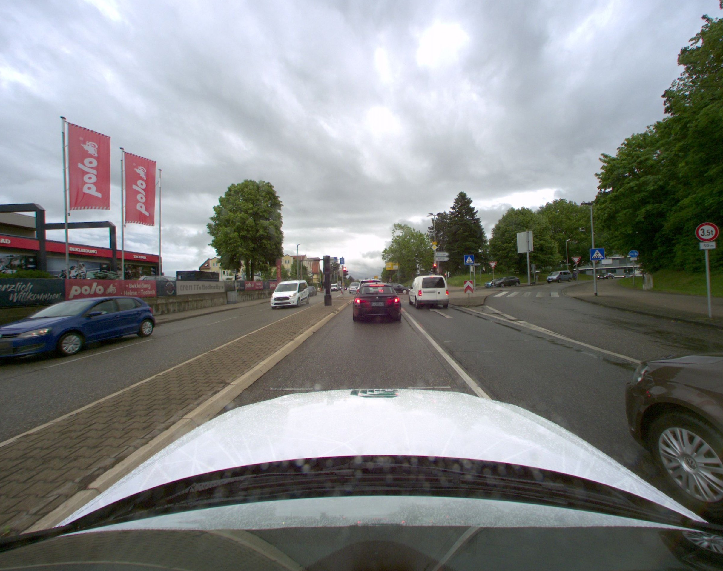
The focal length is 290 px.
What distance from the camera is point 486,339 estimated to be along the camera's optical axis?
7.22 m

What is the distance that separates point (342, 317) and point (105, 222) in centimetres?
3586

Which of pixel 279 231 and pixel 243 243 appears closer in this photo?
pixel 243 243

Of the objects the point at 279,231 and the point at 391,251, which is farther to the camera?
the point at 391,251

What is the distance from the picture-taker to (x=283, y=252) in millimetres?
48493

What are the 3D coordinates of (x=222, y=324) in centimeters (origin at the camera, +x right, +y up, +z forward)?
(-580, -159, 1240)

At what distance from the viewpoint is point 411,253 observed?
56921 mm

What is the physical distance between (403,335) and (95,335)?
8.42 m

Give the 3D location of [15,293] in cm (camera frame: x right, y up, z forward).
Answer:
(-1223, -27, 1069)

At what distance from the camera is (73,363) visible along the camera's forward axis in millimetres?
6603

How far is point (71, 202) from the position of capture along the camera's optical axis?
13.3 meters

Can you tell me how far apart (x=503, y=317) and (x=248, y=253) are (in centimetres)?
3731

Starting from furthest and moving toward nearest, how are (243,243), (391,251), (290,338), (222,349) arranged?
(391,251), (243,243), (290,338), (222,349)

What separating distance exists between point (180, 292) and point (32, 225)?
92.6ft

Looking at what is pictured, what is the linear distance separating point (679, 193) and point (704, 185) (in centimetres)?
112

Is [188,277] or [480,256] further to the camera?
[480,256]

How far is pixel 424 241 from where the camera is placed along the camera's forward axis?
201 feet

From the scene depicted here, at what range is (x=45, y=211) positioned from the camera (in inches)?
1048

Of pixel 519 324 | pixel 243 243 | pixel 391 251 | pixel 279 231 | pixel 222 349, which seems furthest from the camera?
pixel 391 251

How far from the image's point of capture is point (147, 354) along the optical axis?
697cm

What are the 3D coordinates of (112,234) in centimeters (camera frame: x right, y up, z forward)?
(-2814, 579, 3362)

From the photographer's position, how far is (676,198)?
723 inches

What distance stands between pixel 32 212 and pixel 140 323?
2875cm
